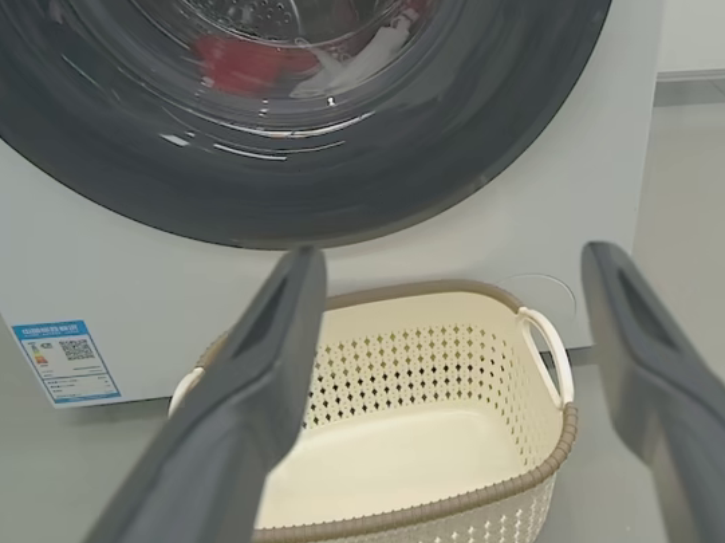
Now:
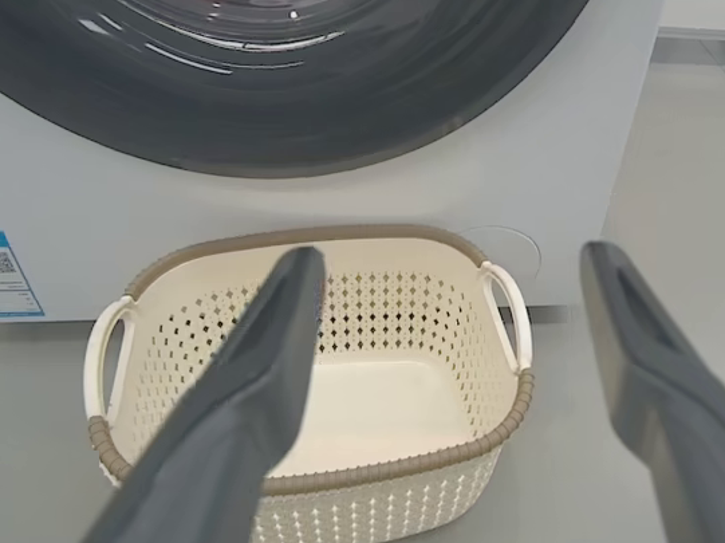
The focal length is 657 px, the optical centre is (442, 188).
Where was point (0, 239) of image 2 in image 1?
[81, 327]
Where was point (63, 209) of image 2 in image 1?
[135, 295]
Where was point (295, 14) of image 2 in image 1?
[332, 100]
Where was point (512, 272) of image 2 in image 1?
[549, 316]
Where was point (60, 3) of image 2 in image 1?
[130, 115]
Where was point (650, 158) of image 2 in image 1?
[675, 198]
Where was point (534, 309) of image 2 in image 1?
[573, 351]
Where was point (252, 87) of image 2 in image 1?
[298, 168]
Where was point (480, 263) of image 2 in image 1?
[517, 309]
